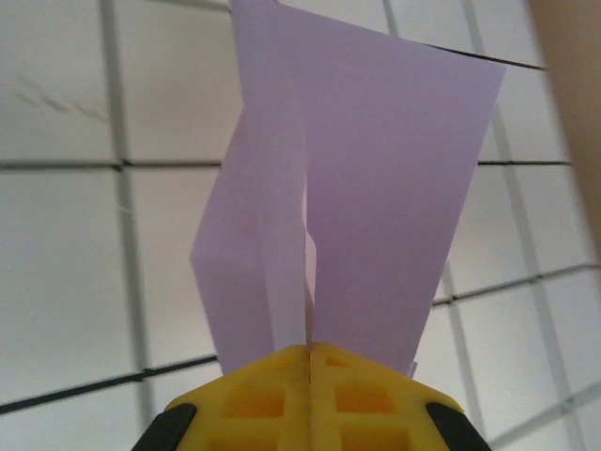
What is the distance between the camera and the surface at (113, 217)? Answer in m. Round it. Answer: Close to 0.18 m.
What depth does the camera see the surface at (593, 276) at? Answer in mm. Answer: Somewhere near 344 mm.
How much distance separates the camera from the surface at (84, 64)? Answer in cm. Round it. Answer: Close to 18 cm.
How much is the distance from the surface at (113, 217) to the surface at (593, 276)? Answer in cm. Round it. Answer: That's roughly 40 cm.
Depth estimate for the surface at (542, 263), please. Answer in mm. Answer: 314 mm from the camera.
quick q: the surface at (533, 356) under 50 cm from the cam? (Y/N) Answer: Y
